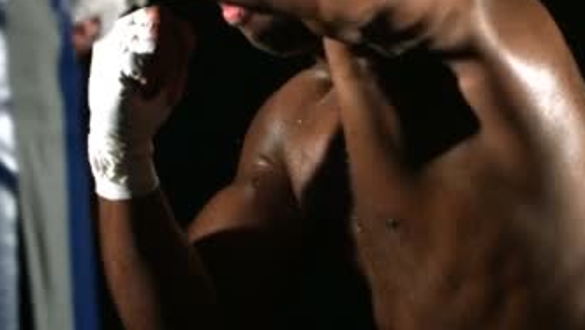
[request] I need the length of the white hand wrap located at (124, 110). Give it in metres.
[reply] 0.165 metres
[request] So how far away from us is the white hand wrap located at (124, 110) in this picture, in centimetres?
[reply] 169.0 centimetres
